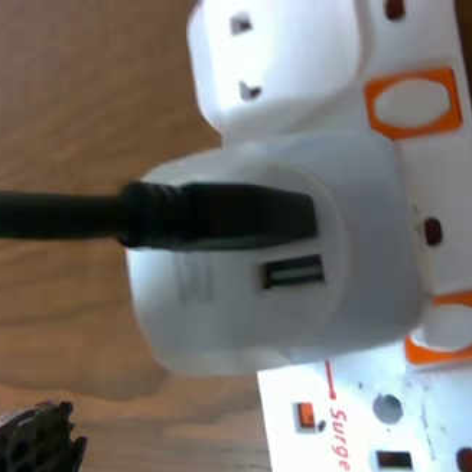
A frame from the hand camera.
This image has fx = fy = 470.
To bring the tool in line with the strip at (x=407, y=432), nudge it right.
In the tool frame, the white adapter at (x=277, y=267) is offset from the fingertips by 1 mm left, 32 mm up and 10 mm forward.
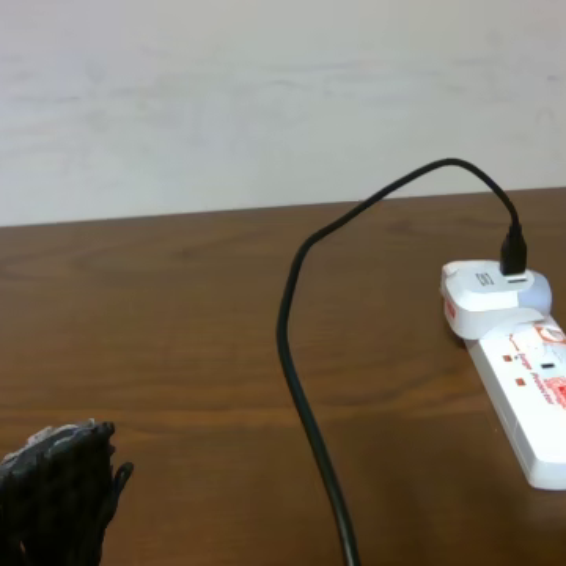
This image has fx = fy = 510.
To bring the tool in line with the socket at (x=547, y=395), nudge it right.
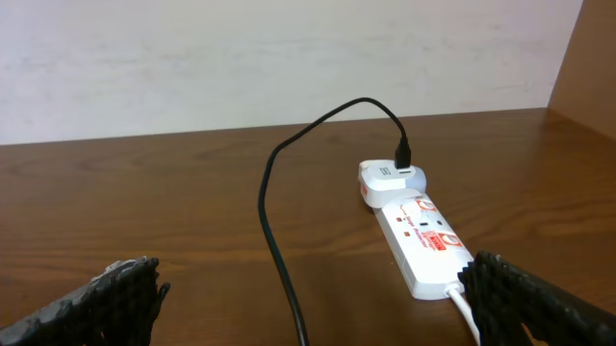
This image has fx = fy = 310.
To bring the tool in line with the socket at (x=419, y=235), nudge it right.
